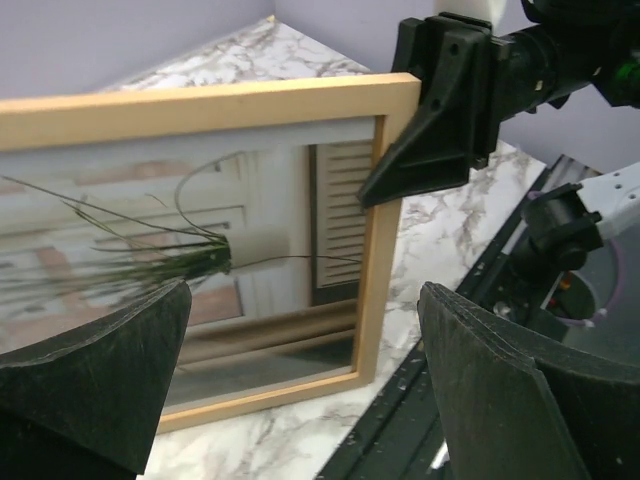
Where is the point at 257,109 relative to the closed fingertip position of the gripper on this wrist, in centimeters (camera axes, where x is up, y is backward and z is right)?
(9.8, -8.0, -3.2)

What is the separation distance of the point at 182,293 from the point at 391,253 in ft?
0.734

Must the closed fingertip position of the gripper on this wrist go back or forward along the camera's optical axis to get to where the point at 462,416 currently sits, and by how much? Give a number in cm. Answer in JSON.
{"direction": "back", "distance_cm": 4.5}

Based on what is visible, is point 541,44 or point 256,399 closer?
point 541,44

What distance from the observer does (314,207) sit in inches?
11.49

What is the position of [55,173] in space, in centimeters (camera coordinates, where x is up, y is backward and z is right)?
(4.1, -22.4, -15.5)

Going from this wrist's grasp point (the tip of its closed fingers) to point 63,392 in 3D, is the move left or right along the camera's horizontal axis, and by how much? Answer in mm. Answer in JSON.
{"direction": "left", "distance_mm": 43}

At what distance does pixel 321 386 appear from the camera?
1.418ft

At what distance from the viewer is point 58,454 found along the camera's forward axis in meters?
0.073

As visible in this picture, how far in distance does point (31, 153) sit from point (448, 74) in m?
0.244

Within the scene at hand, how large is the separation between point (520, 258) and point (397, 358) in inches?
9.10

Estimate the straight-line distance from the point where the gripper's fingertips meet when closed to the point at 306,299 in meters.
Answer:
0.202

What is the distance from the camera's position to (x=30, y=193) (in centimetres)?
22.8

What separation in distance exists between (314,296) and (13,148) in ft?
0.768

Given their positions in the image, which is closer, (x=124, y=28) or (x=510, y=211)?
(x=510, y=211)

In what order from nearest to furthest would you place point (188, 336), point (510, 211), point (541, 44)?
point (541, 44) → point (188, 336) → point (510, 211)

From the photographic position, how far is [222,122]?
0.748 feet

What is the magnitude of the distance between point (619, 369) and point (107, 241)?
0.277m

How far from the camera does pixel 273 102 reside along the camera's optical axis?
229mm

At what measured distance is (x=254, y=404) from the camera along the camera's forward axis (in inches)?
16.54

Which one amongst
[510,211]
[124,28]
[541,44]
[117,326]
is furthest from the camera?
[124,28]

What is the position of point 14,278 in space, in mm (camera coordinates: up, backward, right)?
(-23, -259, -206)

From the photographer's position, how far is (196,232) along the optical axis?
0.910ft

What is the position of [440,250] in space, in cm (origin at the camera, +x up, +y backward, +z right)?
(-0.9, -58.9, 17.7)

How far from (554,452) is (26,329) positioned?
339 millimetres

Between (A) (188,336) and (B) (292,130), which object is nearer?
(B) (292,130)

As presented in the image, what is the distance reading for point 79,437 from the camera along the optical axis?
7.9 centimetres
